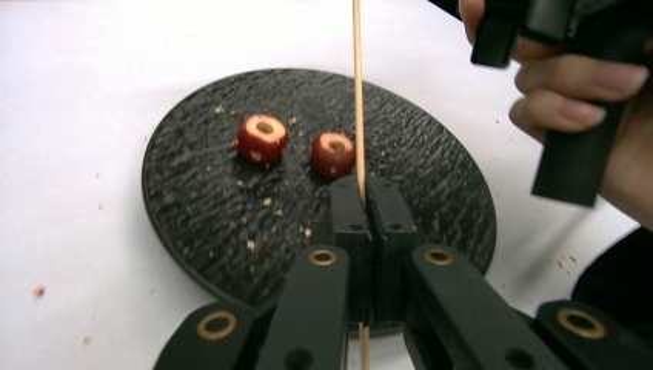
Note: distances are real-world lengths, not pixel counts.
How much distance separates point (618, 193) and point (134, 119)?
10.63 inches

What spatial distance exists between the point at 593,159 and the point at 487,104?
236 mm

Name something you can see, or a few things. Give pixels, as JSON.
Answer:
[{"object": "thin wooden skewer", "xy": [358, 93]}]

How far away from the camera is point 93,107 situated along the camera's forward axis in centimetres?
22.5

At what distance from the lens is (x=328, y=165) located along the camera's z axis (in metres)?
0.205

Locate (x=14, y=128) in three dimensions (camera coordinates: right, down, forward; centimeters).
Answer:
(-18.7, -3.4, 19.9)

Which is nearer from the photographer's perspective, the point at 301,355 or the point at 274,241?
the point at 301,355

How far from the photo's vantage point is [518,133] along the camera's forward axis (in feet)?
1.051

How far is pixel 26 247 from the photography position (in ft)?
0.506

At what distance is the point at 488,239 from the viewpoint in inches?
7.43

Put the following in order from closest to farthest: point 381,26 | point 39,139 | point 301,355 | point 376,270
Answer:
1. point 301,355
2. point 376,270
3. point 39,139
4. point 381,26

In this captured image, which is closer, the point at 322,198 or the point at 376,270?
the point at 376,270

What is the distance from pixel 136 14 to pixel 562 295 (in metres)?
0.416

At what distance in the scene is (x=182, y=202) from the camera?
16.7cm

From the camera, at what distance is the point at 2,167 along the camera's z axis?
18.0 cm

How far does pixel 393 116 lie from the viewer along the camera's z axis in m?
0.262

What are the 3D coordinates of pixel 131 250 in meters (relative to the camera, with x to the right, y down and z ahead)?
(-0.096, 0.032, 0.164)

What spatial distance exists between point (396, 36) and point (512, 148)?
0.211 metres
